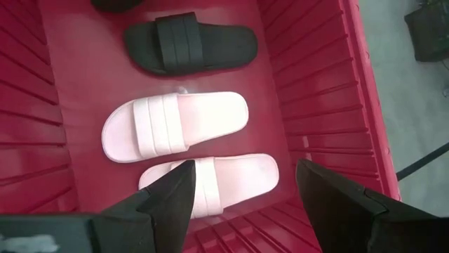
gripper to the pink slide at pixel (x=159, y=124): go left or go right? Easy: left.
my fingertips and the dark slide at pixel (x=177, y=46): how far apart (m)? Looks like 0.325 metres.
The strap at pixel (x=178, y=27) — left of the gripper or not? Yes
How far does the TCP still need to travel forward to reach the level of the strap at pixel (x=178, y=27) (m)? About 0.323 metres along the axis.
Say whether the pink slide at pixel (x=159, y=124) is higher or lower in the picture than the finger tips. In the picture, the pink slide at pixel (x=159, y=124) appears higher than the finger tips.
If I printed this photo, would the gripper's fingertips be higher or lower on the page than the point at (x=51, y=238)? In the photo, the gripper's fingertips appear higher than the point at (x=51, y=238).
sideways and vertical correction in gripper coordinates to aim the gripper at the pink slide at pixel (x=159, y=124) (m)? Move 0.114 metres left and 0.064 metres down.
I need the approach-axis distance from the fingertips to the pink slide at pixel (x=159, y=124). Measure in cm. Still 23.7 centimetres.
